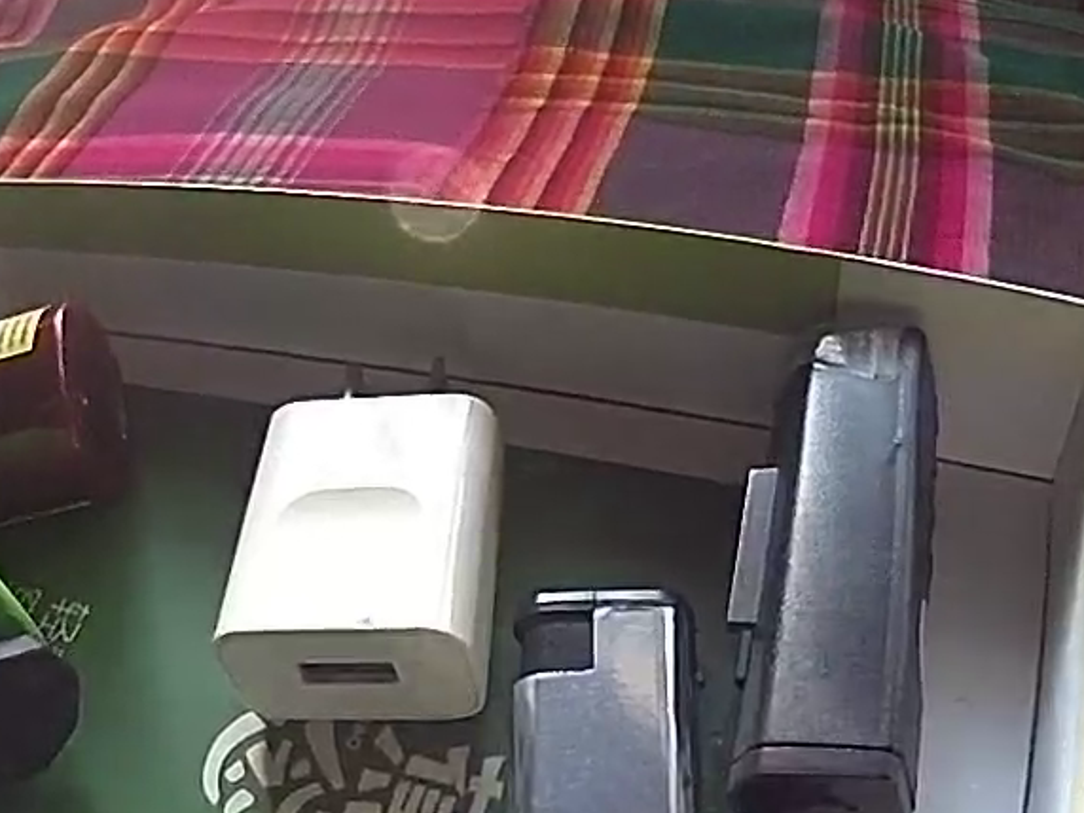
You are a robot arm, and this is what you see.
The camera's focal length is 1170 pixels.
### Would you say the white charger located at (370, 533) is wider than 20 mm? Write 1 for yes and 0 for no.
1

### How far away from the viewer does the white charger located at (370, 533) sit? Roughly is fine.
141 mm

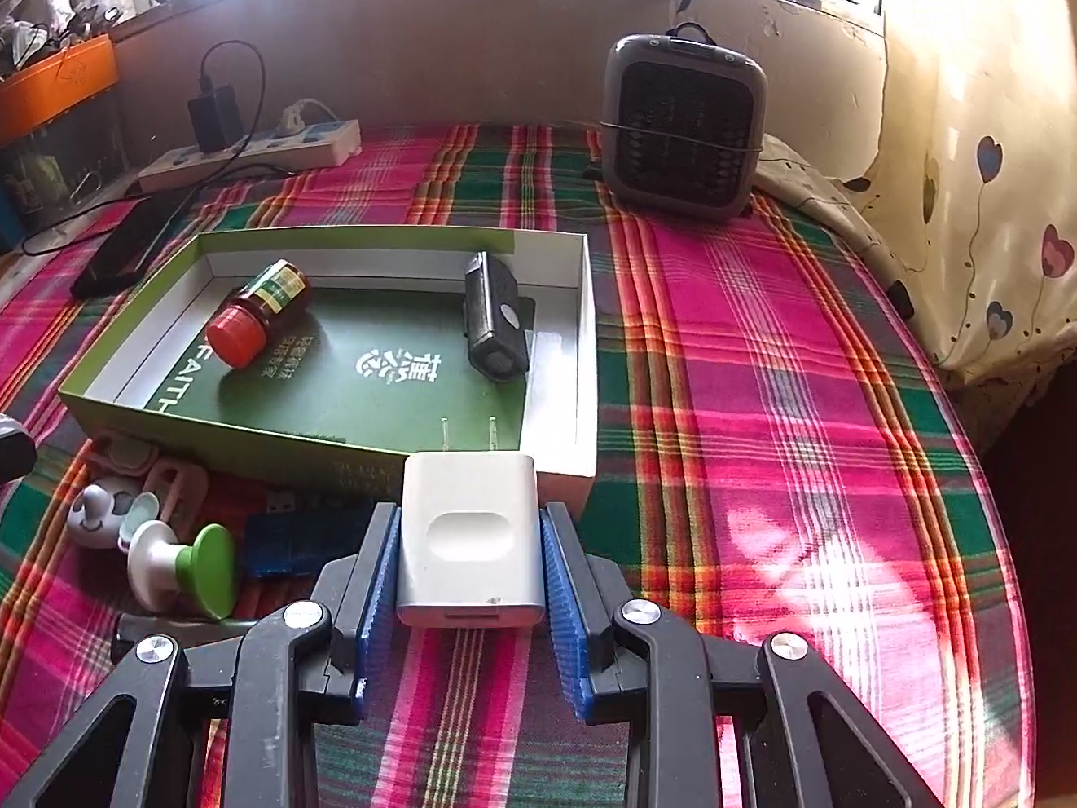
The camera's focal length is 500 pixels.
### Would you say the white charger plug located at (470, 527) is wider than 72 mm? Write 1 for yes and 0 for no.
0

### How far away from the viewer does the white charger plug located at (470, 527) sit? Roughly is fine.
109 mm

